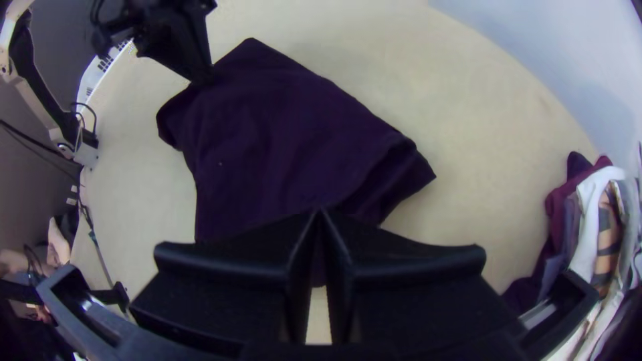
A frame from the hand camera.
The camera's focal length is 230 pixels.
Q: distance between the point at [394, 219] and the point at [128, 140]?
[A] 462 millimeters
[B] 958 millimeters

[A]

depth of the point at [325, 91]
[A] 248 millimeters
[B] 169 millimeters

[A]

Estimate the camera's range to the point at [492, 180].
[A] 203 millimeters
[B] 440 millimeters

[A]

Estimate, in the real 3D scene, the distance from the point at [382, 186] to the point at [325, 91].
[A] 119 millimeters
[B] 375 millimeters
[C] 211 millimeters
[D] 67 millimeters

[A]

